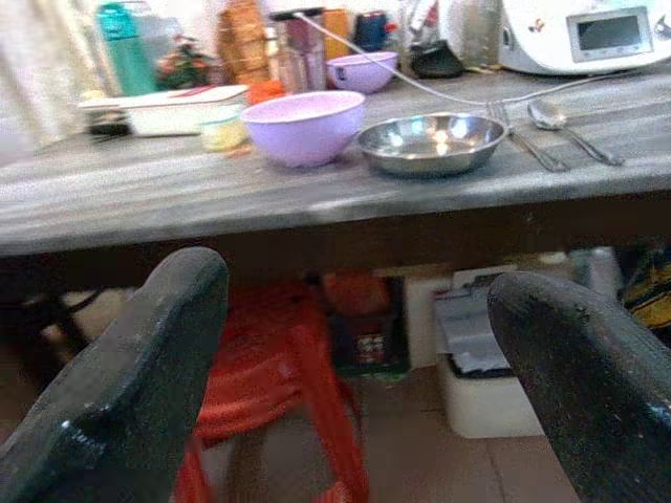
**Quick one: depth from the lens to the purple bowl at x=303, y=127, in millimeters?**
436 millimeters

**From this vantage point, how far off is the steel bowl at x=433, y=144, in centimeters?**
48.8 centimeters

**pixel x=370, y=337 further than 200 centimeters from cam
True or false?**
false

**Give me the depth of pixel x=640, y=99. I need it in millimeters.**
569 millimeters

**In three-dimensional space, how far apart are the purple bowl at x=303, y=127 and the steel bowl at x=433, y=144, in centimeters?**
15.3 centimeters

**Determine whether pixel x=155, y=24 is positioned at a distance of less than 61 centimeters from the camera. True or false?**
false

